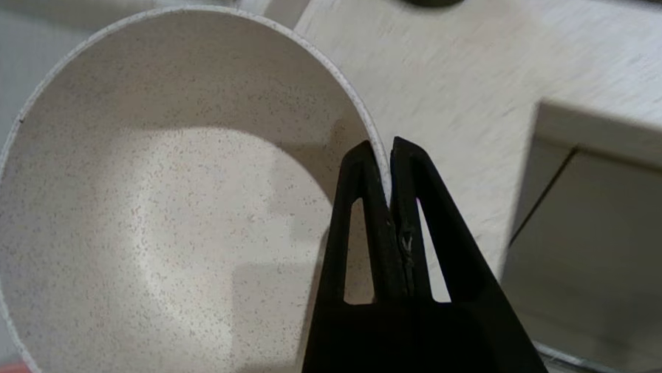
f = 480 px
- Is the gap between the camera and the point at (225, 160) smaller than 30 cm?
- yes
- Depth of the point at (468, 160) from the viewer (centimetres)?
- about 28.5 cm
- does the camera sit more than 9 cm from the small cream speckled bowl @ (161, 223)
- yes
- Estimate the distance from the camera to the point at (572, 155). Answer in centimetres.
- about 36.6 cm
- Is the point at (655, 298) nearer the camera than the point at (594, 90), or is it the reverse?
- the point at (594, 90)
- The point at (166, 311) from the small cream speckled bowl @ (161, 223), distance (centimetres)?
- about 3.3 cm
